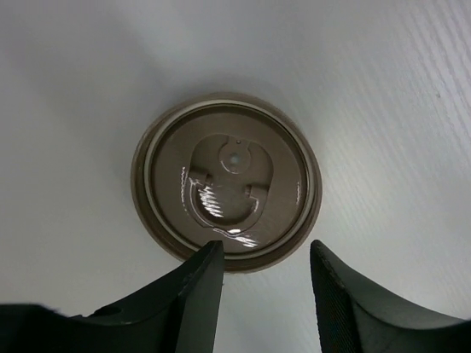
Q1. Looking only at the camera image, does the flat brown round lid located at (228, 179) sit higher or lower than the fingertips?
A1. Higher

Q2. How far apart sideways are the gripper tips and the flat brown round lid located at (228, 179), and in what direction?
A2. Left 0.9 in

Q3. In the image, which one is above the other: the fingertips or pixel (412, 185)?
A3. Pixel (412, 185)

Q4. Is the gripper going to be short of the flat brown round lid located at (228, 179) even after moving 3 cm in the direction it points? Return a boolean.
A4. True

